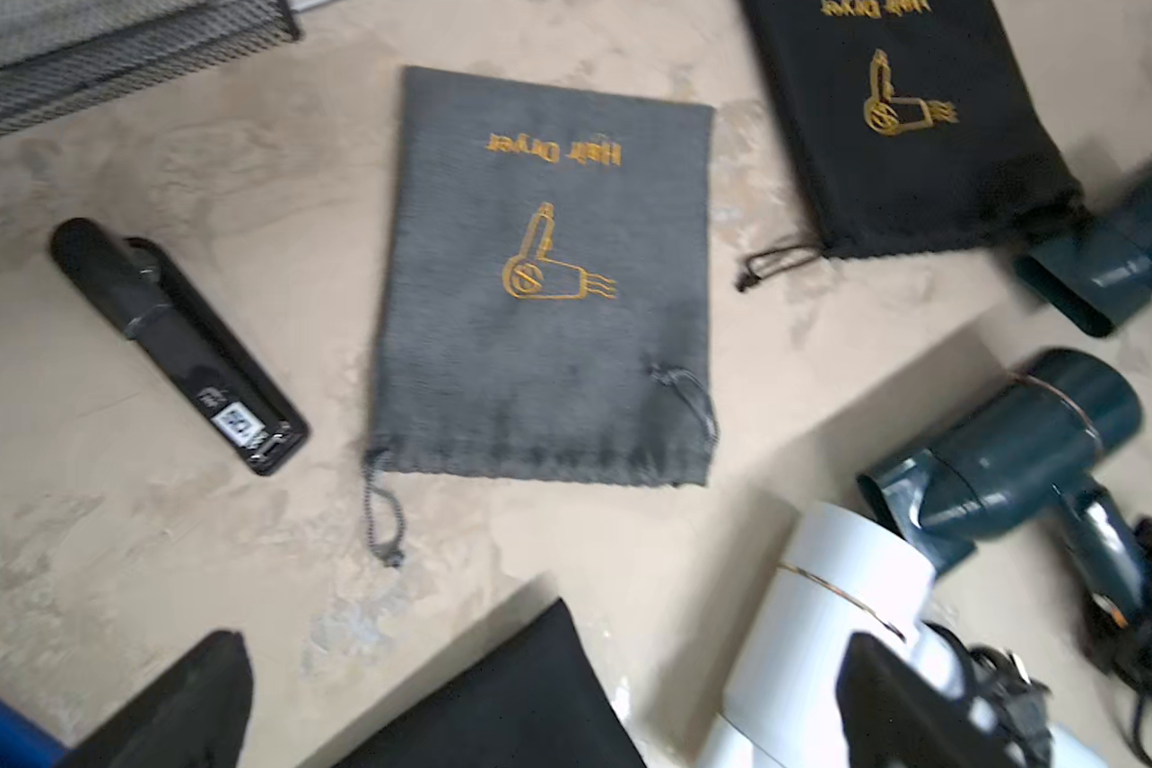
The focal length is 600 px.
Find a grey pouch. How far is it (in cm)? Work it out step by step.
Position in the image: (543, 336)
Endpoints: (383, 314), (707, 343)
Size in the image = sqrt((707 - 383)**2 + (343 - 314)**2) = 325 px
True size ~ 20.1 cm
Depth = focal length * true size / size in the image = 600 * 20.1 / 325 = 37.1 cm
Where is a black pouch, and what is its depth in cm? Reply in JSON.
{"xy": [931, 165], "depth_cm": 43.4}
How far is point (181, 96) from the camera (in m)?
0.386
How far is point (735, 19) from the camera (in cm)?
45.6
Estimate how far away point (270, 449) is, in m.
0.320
